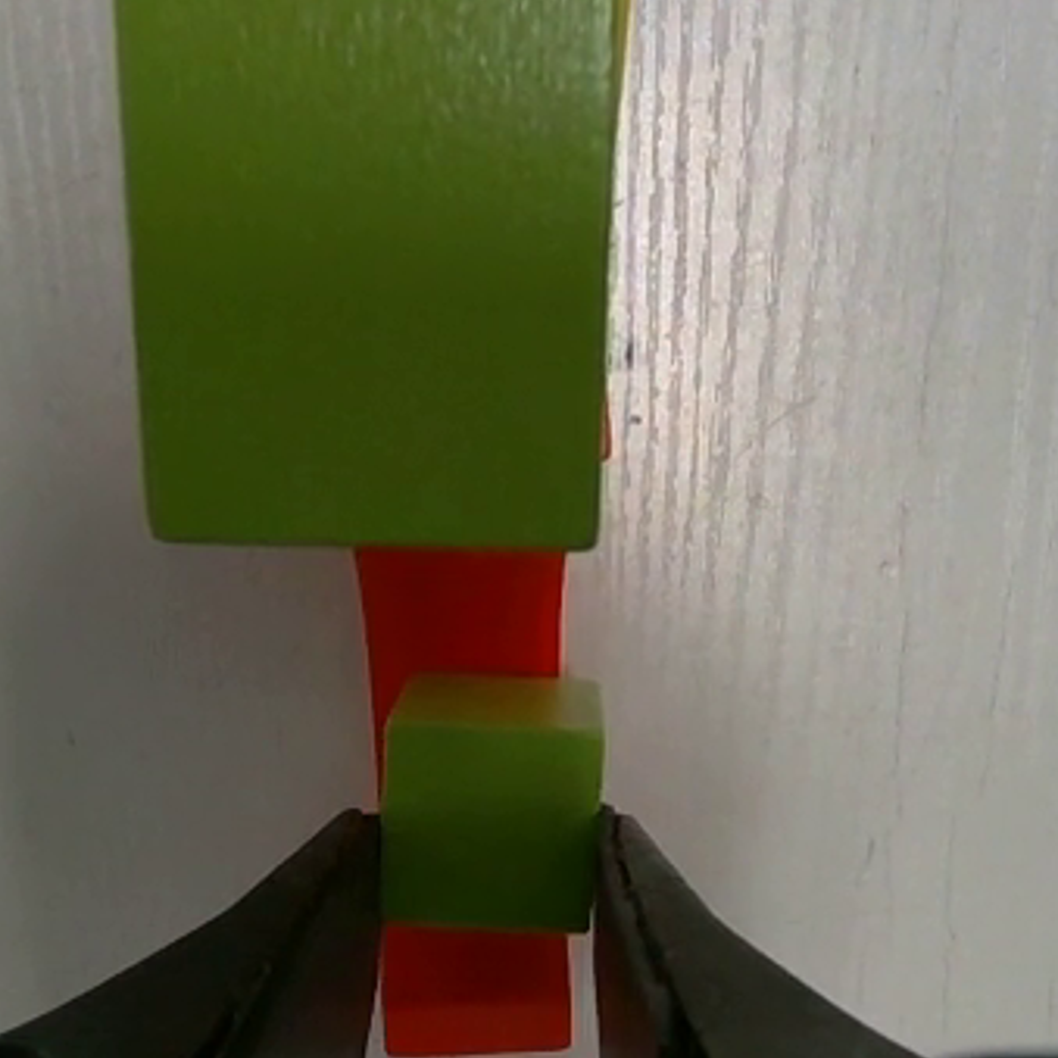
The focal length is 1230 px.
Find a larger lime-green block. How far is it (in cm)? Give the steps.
Position in the image: (366, 126)
Opposite edges: (132, 244), (607, 244)
Size in the image = 607 - 132 = 475 px
Real size ≈ 2.4 cm
Distance = focal length × real size / size in the image = 1230 × 2.4 / 475 = 6.2 cm
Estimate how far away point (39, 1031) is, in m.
0.084
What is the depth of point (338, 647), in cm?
16.9
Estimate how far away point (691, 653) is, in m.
0.173
